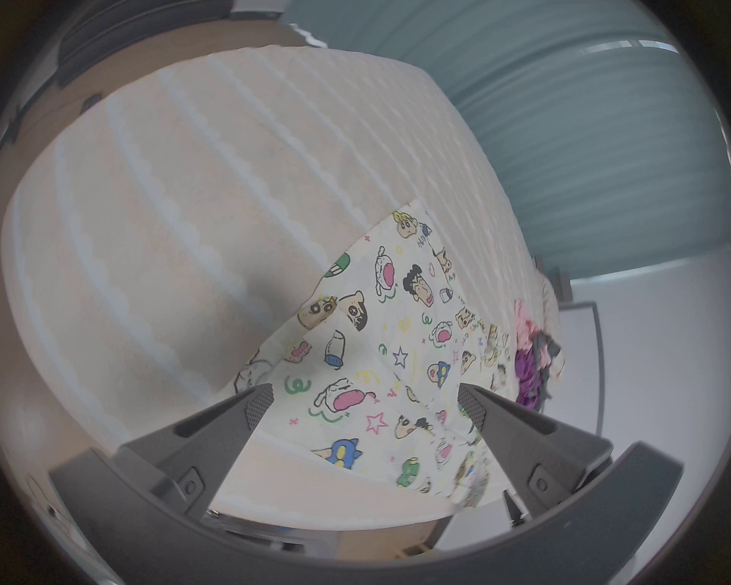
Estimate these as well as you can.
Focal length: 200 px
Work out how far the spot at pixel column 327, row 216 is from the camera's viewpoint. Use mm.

204

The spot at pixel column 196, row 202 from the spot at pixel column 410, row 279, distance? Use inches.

10.0

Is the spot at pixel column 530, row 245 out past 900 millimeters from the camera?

Yes.

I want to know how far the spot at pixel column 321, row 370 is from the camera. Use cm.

15.7

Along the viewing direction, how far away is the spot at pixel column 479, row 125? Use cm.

91.8

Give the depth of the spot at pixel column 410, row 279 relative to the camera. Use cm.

26.4

